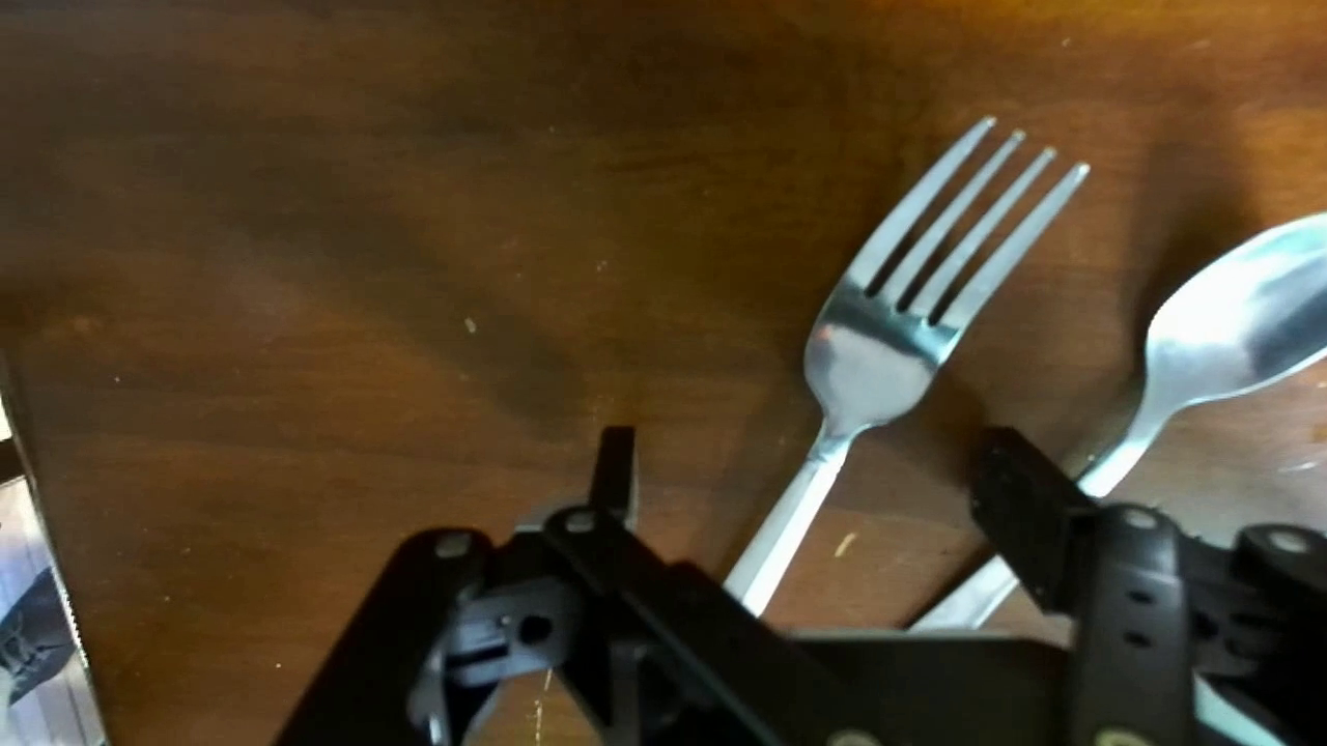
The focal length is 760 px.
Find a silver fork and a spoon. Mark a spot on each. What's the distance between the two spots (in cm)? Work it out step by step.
Silver fork: at (882, 340), depth ≈ 16.1 cm
Spoon: at (1237, 333), depth ≈ 15.6 cm
Gap across the image ≈ 7.1 cm
Depth gap = 16.1 − 15.6 = 0.5 cm
Distance = √(gap across the image² + depth gap²) = √(7.1² + 0.5²) = 7.1 cm
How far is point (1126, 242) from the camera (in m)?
0.154
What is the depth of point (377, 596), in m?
0.101
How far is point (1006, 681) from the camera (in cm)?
8.8
